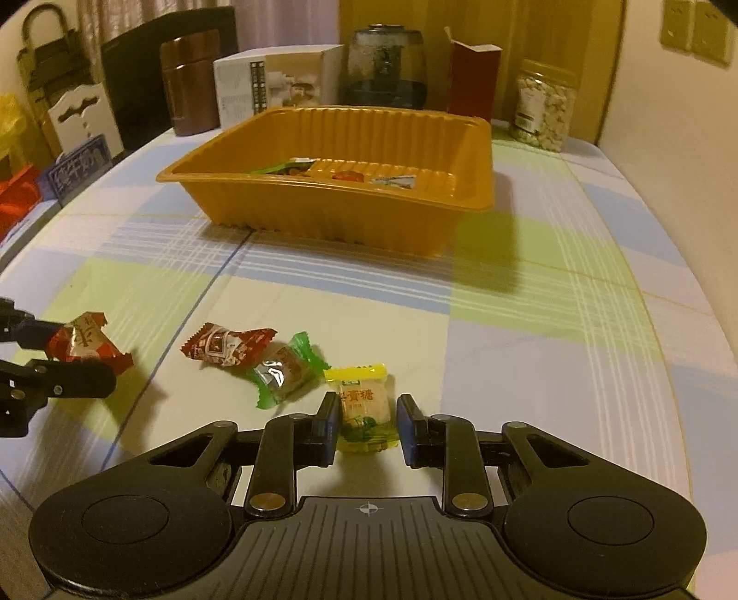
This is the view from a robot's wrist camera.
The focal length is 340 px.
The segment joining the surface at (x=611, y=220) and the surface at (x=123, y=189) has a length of 0.624 m.
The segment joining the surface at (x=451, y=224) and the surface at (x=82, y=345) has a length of 0.233 m.
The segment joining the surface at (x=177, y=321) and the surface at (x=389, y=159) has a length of 0.281 m.
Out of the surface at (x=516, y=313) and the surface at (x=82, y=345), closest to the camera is the surface at (x=82, y=345).
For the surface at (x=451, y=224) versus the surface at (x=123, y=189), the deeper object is the surface at (x=123, y=189).
